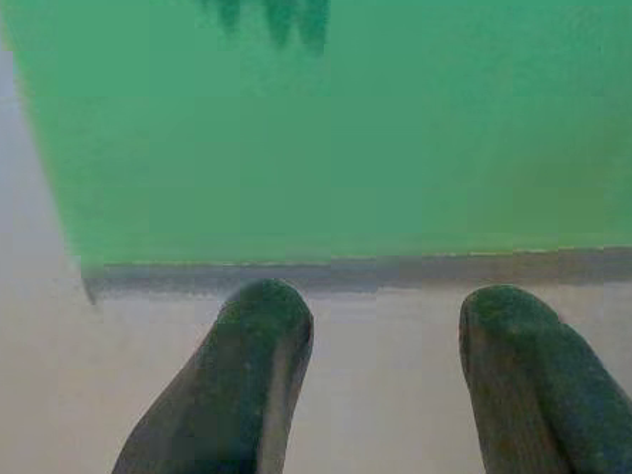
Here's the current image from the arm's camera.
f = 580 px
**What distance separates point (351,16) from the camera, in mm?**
240 millimetres or so.

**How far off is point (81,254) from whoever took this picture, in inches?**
Approximately 12.4 inches.

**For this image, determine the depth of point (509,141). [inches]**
Its depth is about 11.5 inches.

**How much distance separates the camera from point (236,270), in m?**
Roughly 0.341 metres.

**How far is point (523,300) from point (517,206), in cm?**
The distance is about 25.3 centimetres.

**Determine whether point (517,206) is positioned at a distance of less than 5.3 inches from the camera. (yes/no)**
No.

